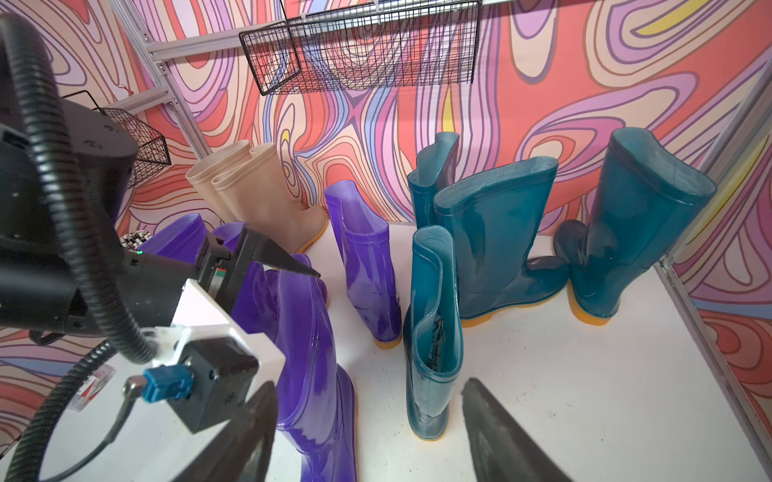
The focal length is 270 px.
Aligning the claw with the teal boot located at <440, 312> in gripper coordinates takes 6.2 cm right and 8.0 cm down.
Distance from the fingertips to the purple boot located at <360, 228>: 25.7 cm.
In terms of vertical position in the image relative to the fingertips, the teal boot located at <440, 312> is further up.
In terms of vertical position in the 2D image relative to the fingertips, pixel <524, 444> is further down.
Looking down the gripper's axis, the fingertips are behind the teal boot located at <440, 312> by 13.6 cm.
